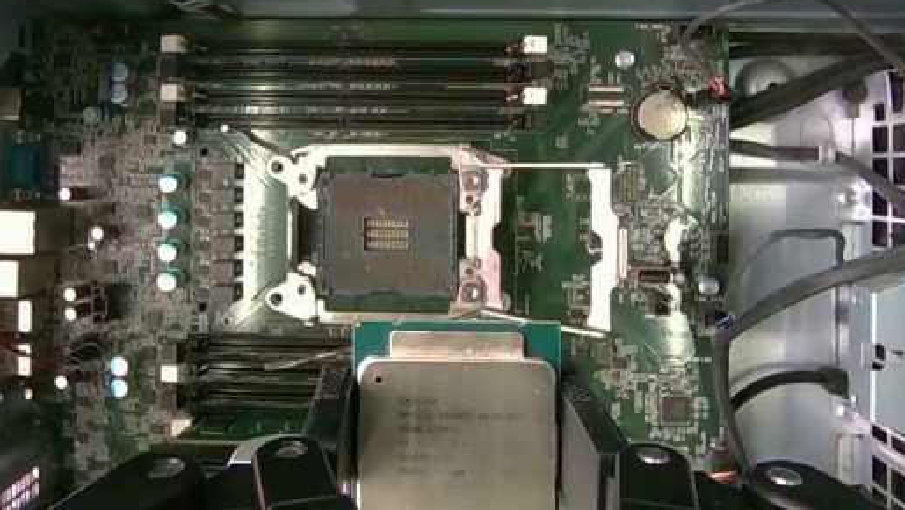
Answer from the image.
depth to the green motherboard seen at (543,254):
296 mm
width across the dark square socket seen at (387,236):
57 mm
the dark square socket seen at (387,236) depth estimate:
295 mm
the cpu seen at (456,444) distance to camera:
145 mm
